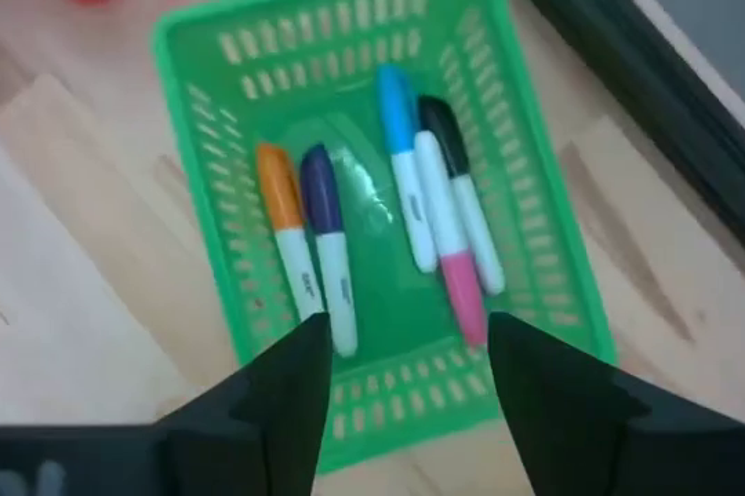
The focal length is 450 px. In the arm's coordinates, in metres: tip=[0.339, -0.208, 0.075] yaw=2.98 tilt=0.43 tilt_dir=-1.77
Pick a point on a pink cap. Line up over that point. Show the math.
Pink cap: pixel (458, 270)
Spot straight below the gripper: (388, 307)
Offset right in the picture ≈ 0.027 m
Offset up in the picture ≈ 0.016 m
Picture right, in the arm's axes = (cos(yaw), sin(yaw)) = (cos(2.98), sin(2.98)) = (-0.987, 0.161)
Picture up, in the arm's axes = (-sin(yaw), cos(yaw)) = (-0.161, -0.987)
Move = offset right · picture right + offset up · picture up = 0.027 · (-0.987, 0.161) + 0.016 · (-0.161, -0.987) = (-0.029, -0.011) m
New position = tip + move = (0.339, -0.208) + (-0.029, -0.011) = (0.310, -0.219) m
Length of the move = √((-0.029)² + (-0.011)²) = 0.031 m
Lined up before the move (within 0.02 m)? 0.031 ≥ 0.02, so no
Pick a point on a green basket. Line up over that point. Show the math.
Green basket: pixel (265, 62)
Spot straight below the gripper: (388, 307)
Offset right in the picture ≈ -0.049 m
Offset up in the picture ≈ 0.094 m
Picture right, in the arm's axes = (cos(yaw), sin(yaw)) = (cos(2.98), sin(2.98)) = (-0.987, 0.161)
Picture up, in the arm's axes = (-sin(yaw), cos(yaw)) = (-0.161, -0.987)
Move = offset right · picture right + offset up · picture up = -0.049 · (-0.987, 0.161) + 0.094 · (-0.161, -0.987) = (0.033, -0.101) m
New position = tip + move = (0.339, -0.208) + (0.033, -0.101) = (0.372, -0.309) m
Length of the move = √(0.033² + (-0.101)²) = 0.106 m
Lined up before the move (within 0.02 m)? 0.106 ≥ 0.02, so no
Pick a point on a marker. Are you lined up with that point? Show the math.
Marker: pixel (318, 174)
Spot straight below the gripper: (388, 307)
Offset right in the picture ≈ -0.030 m
Offset up in the picture ≈ 0.056 m
Picture right, in the arm's axes = (cos(yaw), sin(yaw)) = (cos(2.98), sin(2.98)) = (-0.987, 0.161)
Picture up, in the arm's axes = (-sin(yaw), cos(yaw)) = (-0.161, -0.987)
Move = offset right · picture right + offset up · picture up = -0.030 · (-0.987, 0.161) + 0.056 · (-0.161, -0.987) = (0.021, -0.060) m
New position = tip + move = (0.339, -0.208) + (0.021, -0.060) = (0.360, -0.268) m
Length of the move = √(0.021² + (-0.060)²) = 0.064 m
Lined up (within 0.02 m)? 0.064 ≥ 0.02, so no
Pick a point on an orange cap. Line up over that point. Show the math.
Orange cap: pixel (275, 164)
Spot straight below the gripper: (388, 307)
Offset right in the picture ≈ -0.047 m
Offset up in the picture ≈ 0.059 m
Picture right, in the arm's axes = (cos(yaw), sin(yaw)) = (cos(2.98), sin(2.98)) = (-0.987, 0.161)
Picture up, in the arm's axes = (-sin(yaw), cos(yaw)) = (-0.161, -0.987)
Move = offset right · picture right + offset up · picture up = -0.047 · (-0.987, 0.161) + 0.059 · (-0.161, -0.987) = (0.037, -0.066) m
New position = tip + move = (0.339, -0.208) + (0.037, -0.066) = (0.376, -0.274) m
Length of the move = √(0.037² + (-0.066)²) = 0.076 m
Lined up before the move (within 0.02 m)? 0.076 ≥ 0.02, so no
